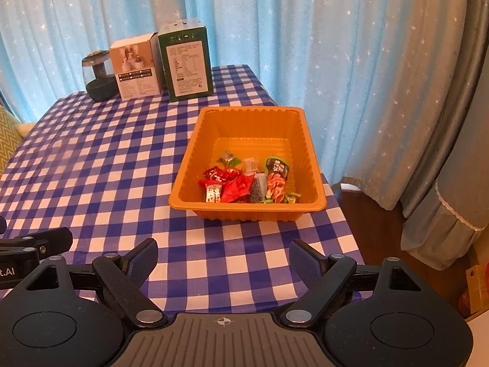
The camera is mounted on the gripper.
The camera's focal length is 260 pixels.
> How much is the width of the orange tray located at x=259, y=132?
Approximately 21.3 cm.
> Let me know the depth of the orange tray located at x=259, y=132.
Around 52.8 cm.
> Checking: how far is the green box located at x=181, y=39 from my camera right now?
56.9 cm from the camera.
